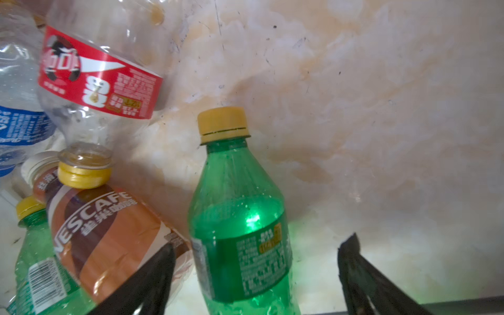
Operator: Suppose the green bottle at pixel (242, 252) were placed in the white cap at pixel (44, 158)'s spot. Would it appear larger in the camera image than it does now?
Robot: no
Operator: Which side of the green bottle at pixel (242, 252) would I tap, left or right as seen in the image, to move it closer to the white cap at pixel (44, 158)?
Robot: right
Operator: To set a cup at the far left of the pair in the image, next to which object should it go, the green bottle at pixel (242, 252) or the white cap at pixel (44, 158)?
Robot: the white cap
